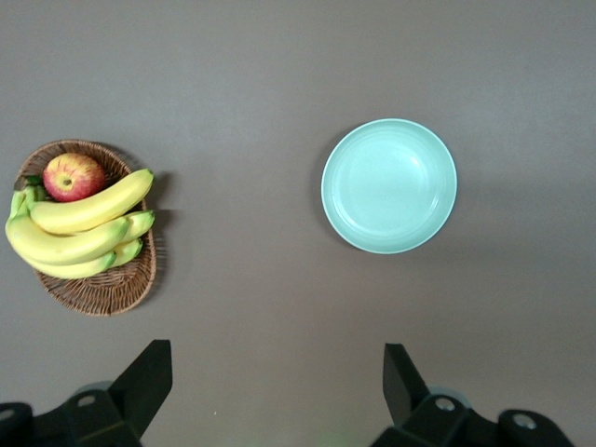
Which side of the fingers is the pale mint-green plate near (389, 186) on, and how far over? Answer in cm.
14.4 centimetres right.
How far in the gripper's pointing direction does the pale mint-green plate near (389, 186) lie beyond the fingertips? Answer in cm.
39.3 centimetres.
